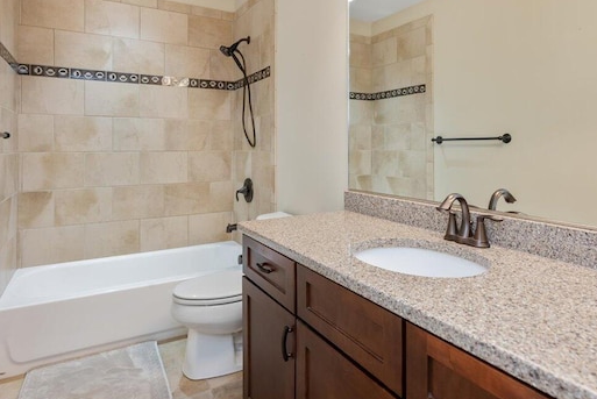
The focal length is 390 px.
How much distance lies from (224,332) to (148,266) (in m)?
1.23

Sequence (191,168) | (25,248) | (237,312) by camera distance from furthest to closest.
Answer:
(191,168), (25,248), (237,312)

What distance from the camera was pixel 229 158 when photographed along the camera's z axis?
11.2ft

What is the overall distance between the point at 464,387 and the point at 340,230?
849 millimetres

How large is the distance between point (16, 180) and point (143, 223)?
85cm

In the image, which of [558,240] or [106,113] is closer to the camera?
[558,240]

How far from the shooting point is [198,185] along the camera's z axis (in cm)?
332

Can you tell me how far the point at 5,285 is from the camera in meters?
2.38

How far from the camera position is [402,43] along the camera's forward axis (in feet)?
5.35

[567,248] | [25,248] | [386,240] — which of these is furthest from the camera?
[25,248]

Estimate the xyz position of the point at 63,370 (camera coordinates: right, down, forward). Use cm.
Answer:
(-127, 93, 220)

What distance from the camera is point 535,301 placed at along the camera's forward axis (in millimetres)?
745

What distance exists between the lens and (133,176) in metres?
3.07

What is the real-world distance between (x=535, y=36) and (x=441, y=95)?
0.38 metres

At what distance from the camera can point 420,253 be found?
130 cm

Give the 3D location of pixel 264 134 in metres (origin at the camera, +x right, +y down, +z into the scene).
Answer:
(-0.24, -0.47, 2.85)

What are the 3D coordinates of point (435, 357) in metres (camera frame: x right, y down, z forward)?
(0.25, 0.29, 0.70)

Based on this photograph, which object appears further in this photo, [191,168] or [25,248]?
[191,168]

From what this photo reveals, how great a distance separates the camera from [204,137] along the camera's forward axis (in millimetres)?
3312

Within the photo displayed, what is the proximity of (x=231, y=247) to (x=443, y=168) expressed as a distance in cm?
221

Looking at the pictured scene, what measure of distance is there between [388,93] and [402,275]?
3.41 ft

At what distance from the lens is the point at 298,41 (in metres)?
2.36

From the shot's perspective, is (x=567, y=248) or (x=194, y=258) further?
(x=194, y=258)
